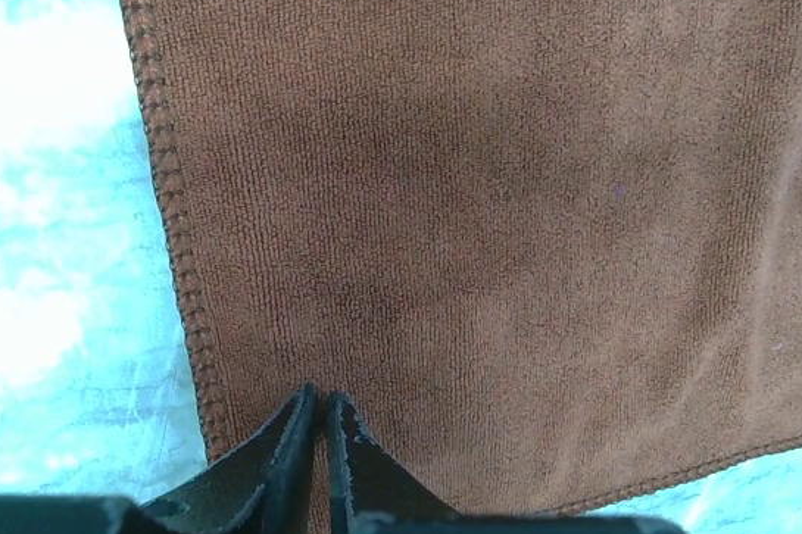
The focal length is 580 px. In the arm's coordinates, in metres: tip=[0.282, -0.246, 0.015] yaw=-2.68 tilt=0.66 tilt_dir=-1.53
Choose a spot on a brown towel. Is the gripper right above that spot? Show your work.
Brown towel: at (506, 212)
Spot straight below the gripper: (316, 398)
Error right in the image ≈ 0.050 m
Error up in the image ≈ 0.048 m
Image right, in the arm's axes = (cos(yaw), sin(yaw)) = (cos(-2.68), sin(-2.68)) = (-0.895, -0.445)
Image up, in the arm's axes = (-sin(yaw), cos(yaw)) = (0.445, -0.895)
Move = error right · image right + error up · image up = 0.050 · (-0.895, -0.445) + 0.048 · (0.445, -0.895) = (-0.023, -0.065) m
Goal = tip + move = (0.282, -0.246) + (-0.023, -0.065) = (0.259, -0.311) m
Distance to move = √((-0.023)² + (-0.065)²) = 0.069 m
Lined up (within 0.02 m)? 0.069 ≥ 0.02, so no
